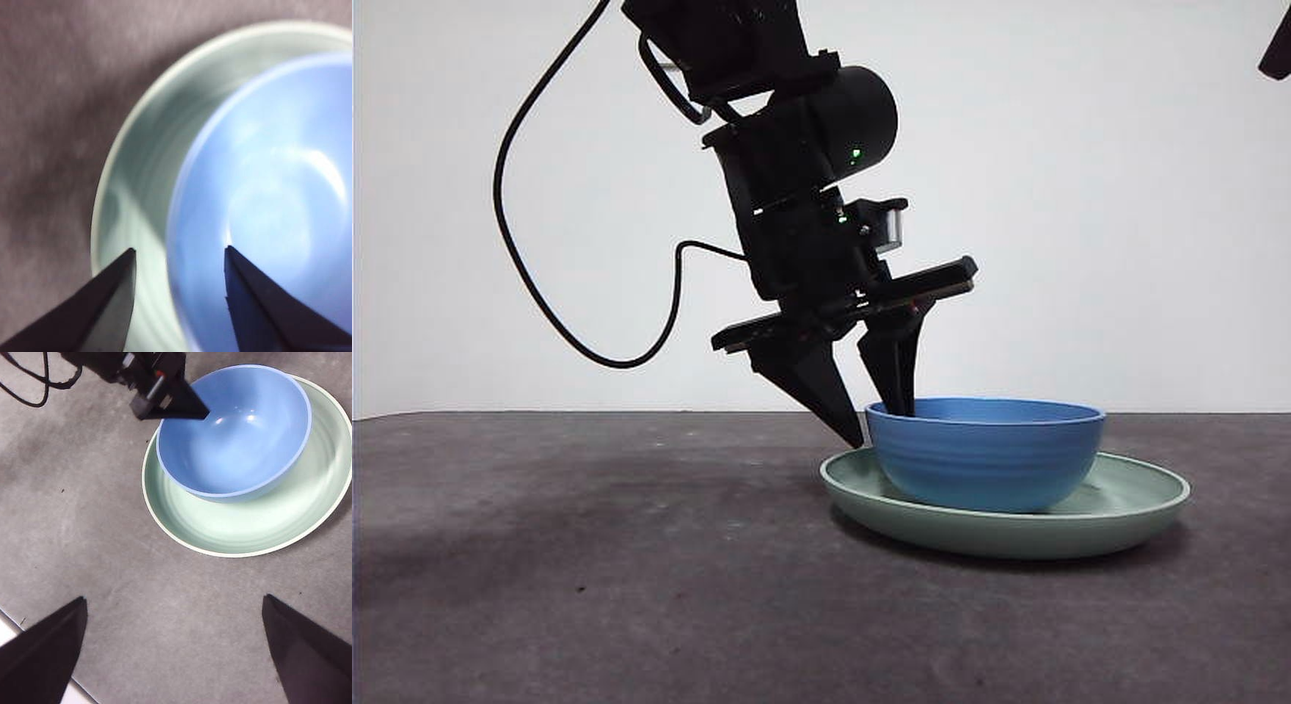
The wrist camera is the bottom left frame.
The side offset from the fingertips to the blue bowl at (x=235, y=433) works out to 2.5 inches right.
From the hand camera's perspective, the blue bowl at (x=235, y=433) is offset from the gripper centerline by 1.5 inches up.
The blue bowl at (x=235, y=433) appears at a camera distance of 13.8 inches.
